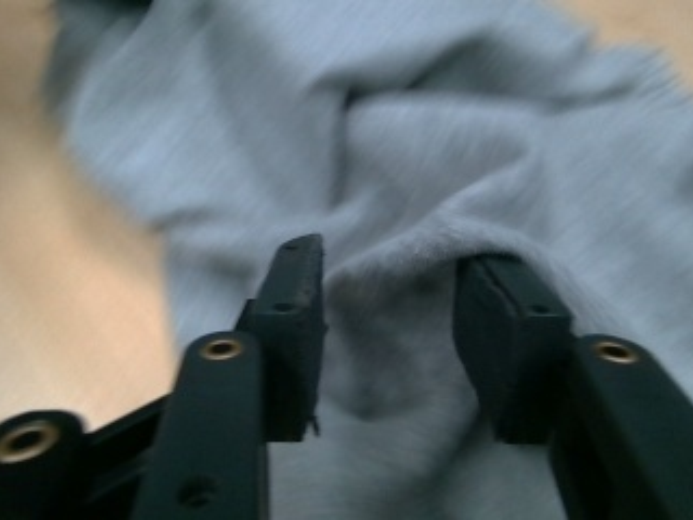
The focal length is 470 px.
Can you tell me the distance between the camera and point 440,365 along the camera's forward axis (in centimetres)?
11.0

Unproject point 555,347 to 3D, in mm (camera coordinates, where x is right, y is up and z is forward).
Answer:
(33, -14, 73)

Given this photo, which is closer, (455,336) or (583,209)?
(455,336)

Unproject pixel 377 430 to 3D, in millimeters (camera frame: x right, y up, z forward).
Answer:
(7, -40, 111)

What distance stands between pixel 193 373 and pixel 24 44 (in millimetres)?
270

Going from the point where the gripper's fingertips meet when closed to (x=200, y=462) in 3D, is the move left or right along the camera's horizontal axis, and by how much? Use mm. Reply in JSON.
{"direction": "left", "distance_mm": 26}

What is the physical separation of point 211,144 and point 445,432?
13.7cm

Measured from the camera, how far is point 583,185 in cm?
18.3

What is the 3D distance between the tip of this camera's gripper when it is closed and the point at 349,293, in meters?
0.01

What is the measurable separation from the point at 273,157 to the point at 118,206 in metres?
0.07

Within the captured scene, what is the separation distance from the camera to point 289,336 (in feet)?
0.25

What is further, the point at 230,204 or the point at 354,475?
the point at 230,204

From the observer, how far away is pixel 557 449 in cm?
7.2

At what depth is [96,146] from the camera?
0.19m

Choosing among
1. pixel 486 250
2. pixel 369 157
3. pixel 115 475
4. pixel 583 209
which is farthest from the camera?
pixel 583 209

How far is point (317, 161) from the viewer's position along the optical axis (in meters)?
0.17

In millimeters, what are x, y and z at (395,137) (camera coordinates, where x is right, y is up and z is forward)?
(16, 40, 152)

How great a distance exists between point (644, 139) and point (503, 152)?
0.306 ft

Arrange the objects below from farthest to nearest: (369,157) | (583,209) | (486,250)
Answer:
(583,209) → (369,157) → (486,250)

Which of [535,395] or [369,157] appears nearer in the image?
[535,395]

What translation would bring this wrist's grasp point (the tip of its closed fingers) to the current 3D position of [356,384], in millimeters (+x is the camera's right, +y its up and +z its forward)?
(-8, -25, 6)

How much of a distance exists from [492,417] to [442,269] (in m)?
0.03

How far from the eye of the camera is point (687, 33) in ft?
0.87

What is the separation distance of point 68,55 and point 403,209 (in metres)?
0.17

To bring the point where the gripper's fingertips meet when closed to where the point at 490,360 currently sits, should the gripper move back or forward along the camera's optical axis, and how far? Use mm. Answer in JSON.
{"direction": "back", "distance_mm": 30}

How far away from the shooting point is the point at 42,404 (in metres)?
0.14

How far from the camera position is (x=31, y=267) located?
0.560 feet
